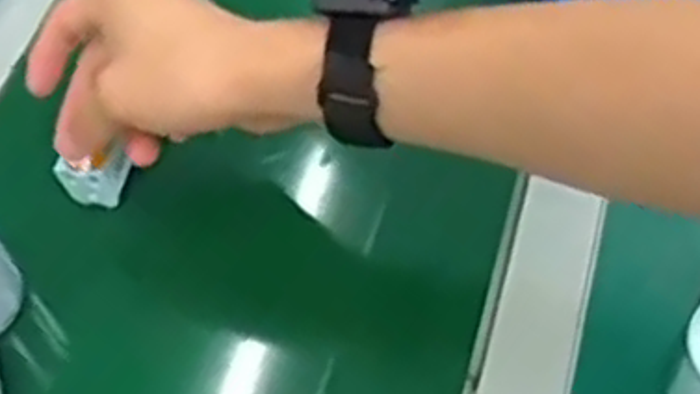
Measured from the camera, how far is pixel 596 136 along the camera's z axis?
433mm

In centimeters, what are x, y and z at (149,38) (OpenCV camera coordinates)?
(-8.8, -7.0, 51.8)

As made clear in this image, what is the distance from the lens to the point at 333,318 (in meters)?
0.67

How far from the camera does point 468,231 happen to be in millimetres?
634

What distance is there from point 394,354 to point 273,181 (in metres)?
0.13

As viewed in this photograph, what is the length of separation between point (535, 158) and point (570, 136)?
2.4cm

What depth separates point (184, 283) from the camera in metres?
0.67

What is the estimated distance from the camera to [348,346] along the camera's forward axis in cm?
67.8

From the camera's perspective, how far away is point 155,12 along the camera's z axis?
530mm

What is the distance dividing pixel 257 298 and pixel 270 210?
5.9cm

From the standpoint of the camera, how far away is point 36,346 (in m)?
0.60

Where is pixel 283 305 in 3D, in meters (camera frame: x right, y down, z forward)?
(-0.039, 0.065, 0.672)

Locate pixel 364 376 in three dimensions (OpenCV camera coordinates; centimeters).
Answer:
(0.9, 10.9, 68.5)

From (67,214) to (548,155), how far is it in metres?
0.32

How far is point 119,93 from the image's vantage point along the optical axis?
51.3cm

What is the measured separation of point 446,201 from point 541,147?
0.18 metres

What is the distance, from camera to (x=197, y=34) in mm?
518

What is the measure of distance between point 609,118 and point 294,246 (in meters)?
0.27
